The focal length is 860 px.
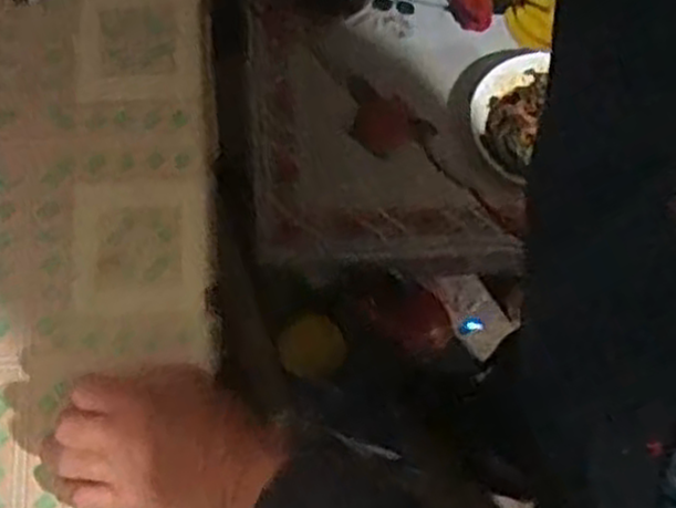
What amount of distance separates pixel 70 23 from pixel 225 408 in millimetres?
312

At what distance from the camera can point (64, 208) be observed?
0.587 m

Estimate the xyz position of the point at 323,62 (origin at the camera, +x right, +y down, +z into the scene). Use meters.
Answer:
(-0.019, -0.244, 1.099)

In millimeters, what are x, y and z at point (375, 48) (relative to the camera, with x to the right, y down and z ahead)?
(48, -270, 1136)

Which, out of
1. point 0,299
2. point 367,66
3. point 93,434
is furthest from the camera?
point 367,66

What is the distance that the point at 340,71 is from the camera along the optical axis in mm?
1107

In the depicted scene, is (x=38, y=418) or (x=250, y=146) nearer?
(x=38, y=418)

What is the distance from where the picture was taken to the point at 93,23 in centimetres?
62.5

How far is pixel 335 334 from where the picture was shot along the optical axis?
1.227m

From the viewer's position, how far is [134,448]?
1.670ft

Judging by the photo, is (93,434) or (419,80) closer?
(93,434)

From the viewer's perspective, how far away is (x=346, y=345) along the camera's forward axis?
1258 mm

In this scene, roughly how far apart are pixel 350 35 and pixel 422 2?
0.120m

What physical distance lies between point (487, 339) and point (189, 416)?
41.57 inches

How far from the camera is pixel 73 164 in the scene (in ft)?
1.964

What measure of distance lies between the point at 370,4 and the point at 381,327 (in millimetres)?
451

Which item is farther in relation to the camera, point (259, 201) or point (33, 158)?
point (259, 201)

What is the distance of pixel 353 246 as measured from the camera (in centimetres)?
102.5

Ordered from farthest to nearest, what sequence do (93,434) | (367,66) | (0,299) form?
1. (367,66)
2. (0,299)
3. (93,434)

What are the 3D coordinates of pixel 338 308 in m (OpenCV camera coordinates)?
(-0.001, 0.075, 1.197)

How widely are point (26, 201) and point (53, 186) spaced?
0.89 inches

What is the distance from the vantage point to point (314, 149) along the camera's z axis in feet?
3.465

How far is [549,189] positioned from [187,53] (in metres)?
0.561
